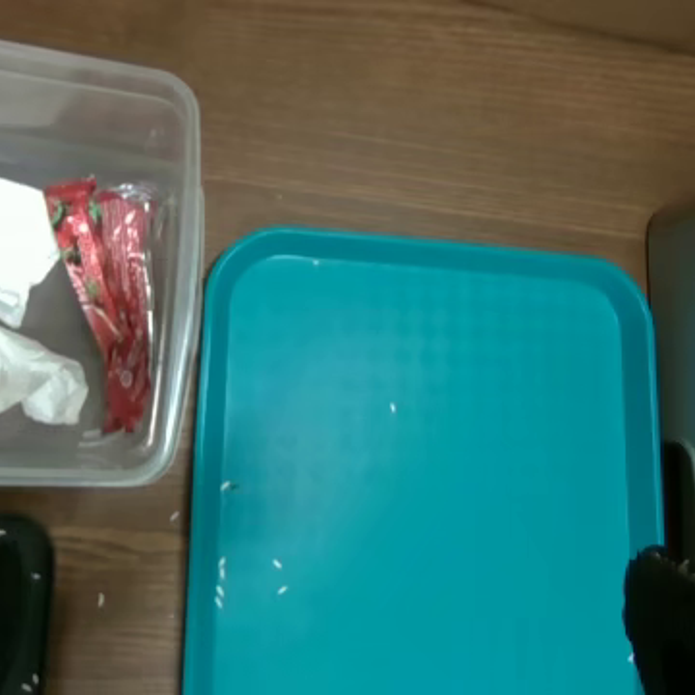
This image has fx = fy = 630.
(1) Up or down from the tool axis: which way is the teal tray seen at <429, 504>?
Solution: down
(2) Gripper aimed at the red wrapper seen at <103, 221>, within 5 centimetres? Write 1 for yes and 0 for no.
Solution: 0
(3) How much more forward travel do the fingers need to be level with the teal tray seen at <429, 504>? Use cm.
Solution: 23.4
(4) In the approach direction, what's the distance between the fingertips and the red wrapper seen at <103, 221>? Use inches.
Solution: 10.2
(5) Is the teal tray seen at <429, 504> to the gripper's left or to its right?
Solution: right
